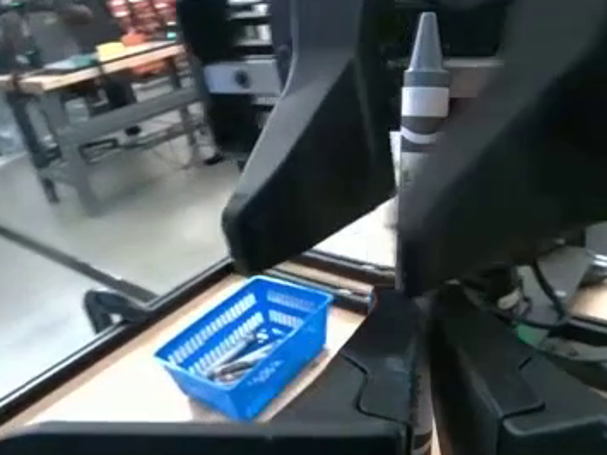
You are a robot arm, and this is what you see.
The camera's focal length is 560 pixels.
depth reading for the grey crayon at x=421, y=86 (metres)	0.092
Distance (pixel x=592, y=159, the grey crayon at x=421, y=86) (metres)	0.046
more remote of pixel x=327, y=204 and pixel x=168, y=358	pixel x=168, y=358
